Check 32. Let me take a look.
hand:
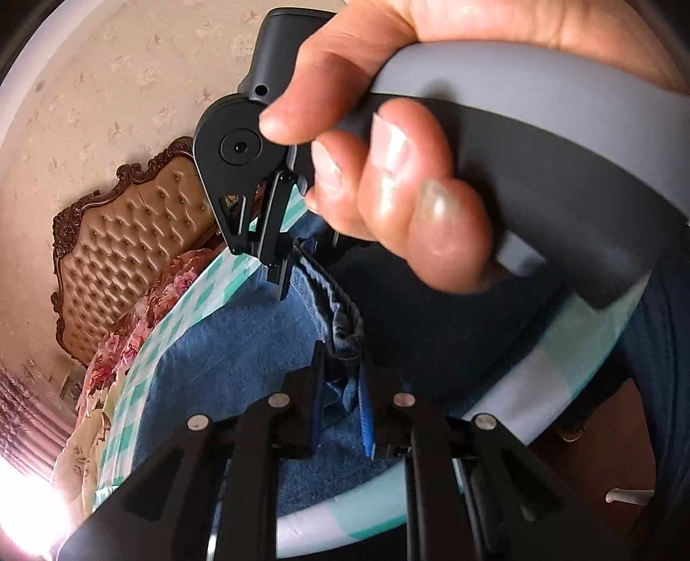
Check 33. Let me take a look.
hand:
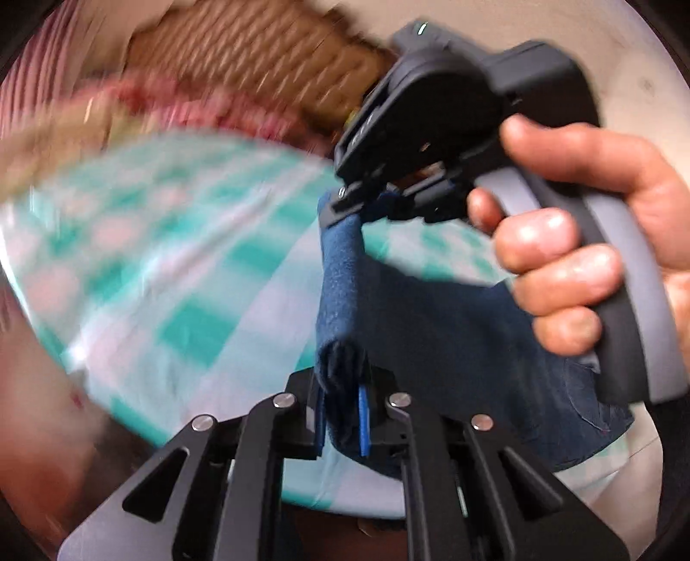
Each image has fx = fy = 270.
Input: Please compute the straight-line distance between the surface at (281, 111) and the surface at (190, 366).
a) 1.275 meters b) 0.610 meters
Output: a)
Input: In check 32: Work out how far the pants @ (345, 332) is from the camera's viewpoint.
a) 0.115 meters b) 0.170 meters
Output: a)
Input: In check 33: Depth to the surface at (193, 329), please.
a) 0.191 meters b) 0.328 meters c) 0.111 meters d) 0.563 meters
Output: a)
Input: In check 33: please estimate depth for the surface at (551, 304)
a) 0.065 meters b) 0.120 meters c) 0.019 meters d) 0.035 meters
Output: a)
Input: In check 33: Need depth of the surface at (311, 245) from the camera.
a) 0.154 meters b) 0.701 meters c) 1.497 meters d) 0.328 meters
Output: d)
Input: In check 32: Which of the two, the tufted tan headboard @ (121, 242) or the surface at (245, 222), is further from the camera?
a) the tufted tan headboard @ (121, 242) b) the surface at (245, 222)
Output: a)
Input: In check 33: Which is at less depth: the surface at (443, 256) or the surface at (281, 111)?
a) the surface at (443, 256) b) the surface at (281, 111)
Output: a)
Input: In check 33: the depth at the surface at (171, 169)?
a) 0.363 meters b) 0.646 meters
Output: a)
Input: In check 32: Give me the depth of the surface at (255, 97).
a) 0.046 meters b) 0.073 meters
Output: b)
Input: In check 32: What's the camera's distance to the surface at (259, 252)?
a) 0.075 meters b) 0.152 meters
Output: b)
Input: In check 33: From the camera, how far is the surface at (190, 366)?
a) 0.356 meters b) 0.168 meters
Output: b)
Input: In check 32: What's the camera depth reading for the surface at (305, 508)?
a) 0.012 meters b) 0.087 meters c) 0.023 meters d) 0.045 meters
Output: b)
